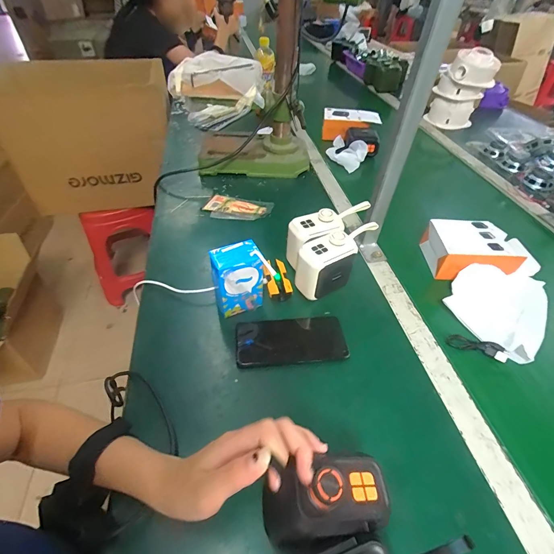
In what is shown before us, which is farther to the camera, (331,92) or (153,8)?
(331,92)

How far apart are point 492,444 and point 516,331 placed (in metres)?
0.189

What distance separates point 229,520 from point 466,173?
1.204 metres

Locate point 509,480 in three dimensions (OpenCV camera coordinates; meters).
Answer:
(0.254, 0.222, 0.343)

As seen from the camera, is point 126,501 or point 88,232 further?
point 88,232

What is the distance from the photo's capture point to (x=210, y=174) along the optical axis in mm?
799

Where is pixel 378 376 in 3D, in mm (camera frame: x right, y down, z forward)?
(137, 133, 422)

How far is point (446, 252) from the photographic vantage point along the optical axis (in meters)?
0.528

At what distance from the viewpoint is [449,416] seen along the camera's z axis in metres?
0.390

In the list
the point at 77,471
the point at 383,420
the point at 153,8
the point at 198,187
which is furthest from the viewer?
the point at 153,8

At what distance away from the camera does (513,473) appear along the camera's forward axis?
34.8cm

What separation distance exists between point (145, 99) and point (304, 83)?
1.141m

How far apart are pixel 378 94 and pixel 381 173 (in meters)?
1.121

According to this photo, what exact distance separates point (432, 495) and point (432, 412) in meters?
0.092

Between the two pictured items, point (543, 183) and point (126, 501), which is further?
point (543, 183)

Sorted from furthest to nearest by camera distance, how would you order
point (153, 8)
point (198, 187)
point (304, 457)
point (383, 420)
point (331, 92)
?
point (331, 92)
point (153, 8)
point (198, 187)
point (383, 420)
point (304, 457)

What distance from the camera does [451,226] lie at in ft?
1.884

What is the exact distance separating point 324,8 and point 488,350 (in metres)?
2.233

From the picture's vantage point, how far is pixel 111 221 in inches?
50.88

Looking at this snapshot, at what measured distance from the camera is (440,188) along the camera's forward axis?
117.6 centimetres

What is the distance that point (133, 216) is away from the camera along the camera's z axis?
51.37 inches

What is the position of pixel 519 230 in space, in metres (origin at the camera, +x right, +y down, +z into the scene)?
(0.706, -0.134, 0.912)

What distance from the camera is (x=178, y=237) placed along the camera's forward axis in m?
0.634
